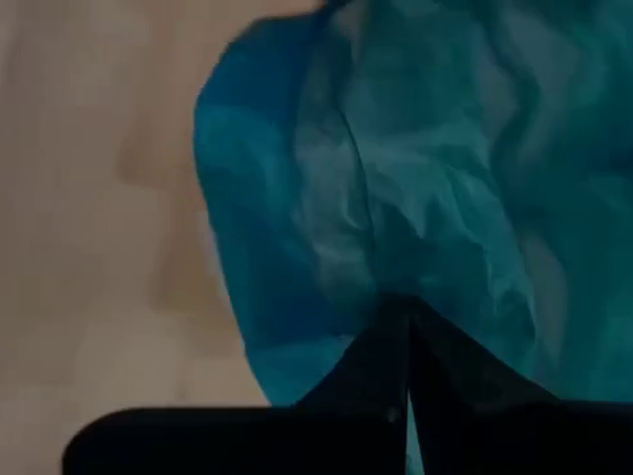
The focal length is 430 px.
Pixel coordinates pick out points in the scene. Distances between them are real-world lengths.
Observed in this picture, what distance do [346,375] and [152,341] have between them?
364 mm

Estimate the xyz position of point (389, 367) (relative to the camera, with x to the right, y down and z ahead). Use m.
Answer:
(0.012, 0.020, 0.065)

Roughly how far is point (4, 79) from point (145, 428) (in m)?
0.416

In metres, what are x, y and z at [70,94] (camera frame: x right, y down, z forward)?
(-0.204, -0.120, 0.375)

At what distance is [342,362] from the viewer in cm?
6.7

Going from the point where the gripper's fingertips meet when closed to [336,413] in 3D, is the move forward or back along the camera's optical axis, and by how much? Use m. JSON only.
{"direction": "back", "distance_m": 0.074}

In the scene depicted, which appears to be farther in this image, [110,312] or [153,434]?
[110,312]

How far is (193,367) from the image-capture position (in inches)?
15.80

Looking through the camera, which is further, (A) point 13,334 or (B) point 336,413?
(A) point 13,334

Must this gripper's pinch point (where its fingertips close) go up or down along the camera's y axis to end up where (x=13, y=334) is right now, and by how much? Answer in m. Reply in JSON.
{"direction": "down", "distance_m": 0.055}

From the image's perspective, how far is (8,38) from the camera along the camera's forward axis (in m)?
0.357

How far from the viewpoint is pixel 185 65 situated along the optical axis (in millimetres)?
421

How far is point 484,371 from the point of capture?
6.1 centimetres

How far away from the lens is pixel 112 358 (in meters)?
0.374

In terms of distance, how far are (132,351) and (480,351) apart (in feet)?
1.219

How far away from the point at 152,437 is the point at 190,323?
0.388 metres

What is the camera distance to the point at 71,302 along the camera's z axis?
1.192 feet

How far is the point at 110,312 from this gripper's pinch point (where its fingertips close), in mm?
335

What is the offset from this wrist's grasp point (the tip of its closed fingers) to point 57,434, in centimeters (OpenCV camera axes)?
(-22.4, 13.5, 24.4)

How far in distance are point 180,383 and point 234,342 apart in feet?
0.191

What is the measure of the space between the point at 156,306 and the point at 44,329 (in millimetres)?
81

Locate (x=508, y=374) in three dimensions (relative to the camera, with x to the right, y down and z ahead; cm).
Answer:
(2.9, 2.1, 6.0)

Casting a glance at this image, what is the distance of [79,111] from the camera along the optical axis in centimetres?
37.7

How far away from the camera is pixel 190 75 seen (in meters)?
0.424

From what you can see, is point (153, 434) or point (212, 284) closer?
point (153, 434)
